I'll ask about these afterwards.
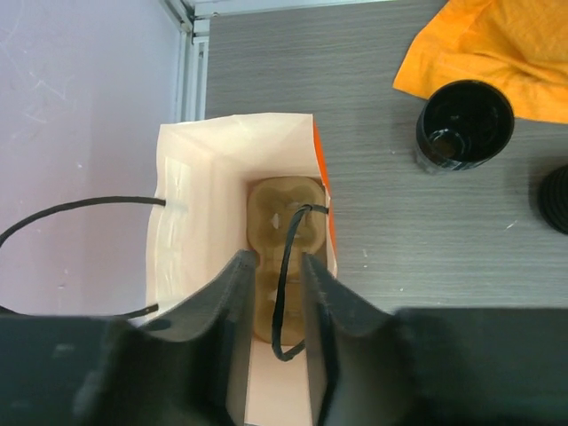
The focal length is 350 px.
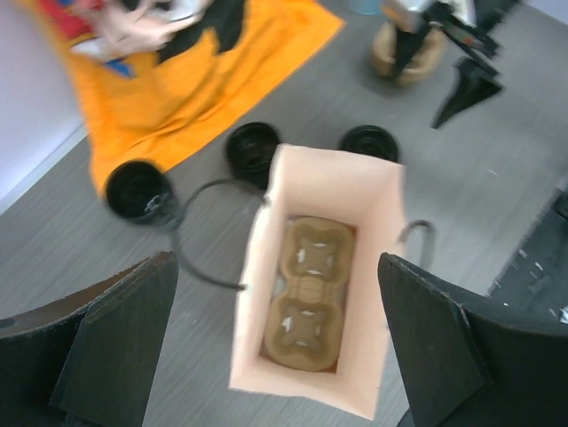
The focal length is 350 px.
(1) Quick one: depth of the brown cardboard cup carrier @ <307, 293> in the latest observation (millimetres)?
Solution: around 517mm
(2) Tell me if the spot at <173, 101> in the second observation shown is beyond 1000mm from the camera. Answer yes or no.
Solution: no
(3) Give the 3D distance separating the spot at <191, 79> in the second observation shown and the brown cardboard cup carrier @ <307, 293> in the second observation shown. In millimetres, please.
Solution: around 363mm
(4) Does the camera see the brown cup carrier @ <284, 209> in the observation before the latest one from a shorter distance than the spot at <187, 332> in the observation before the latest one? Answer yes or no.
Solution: no
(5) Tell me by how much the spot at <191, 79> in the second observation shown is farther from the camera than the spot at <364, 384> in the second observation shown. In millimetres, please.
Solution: around 222mm
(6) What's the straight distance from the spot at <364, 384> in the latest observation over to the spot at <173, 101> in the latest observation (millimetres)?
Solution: around 462mm
